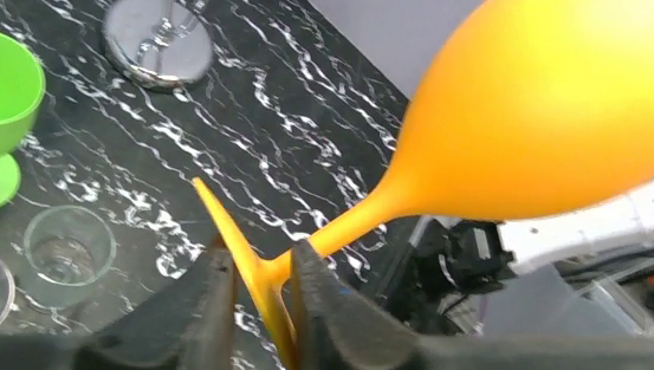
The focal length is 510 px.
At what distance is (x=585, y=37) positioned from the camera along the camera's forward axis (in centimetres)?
14.3

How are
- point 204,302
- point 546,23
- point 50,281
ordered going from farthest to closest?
point 50,281 → point 546,23 → point 204,302

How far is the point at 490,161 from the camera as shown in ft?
0.501

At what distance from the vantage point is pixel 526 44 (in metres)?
0.147

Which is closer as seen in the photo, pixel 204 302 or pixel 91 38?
pixel 204 302

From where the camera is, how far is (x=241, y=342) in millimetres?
544

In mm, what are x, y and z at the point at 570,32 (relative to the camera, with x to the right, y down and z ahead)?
(65, -41, 144)

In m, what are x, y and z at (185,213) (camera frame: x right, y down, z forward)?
(-0.162, 0.032, 0.569)

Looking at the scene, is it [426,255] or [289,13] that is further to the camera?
[289,13]

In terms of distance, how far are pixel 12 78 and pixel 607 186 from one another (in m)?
0.398

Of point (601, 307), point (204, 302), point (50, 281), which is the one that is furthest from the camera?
point (601, 307)

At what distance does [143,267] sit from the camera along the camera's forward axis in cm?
51.5

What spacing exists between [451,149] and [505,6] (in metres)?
0.045

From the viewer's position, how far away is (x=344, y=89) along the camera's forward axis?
2.699ft

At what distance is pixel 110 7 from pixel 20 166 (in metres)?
0.242

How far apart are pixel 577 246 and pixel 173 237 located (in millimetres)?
440

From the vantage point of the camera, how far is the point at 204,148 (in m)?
0.622

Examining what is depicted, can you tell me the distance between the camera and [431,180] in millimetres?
161

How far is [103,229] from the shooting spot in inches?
15.63

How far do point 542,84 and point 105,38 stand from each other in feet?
1.884

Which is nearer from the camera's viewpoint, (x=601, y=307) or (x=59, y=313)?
(x=59, y=313)

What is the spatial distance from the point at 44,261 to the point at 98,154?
0.182 meters

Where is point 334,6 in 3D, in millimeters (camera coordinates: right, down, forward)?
(10, -299, 861)
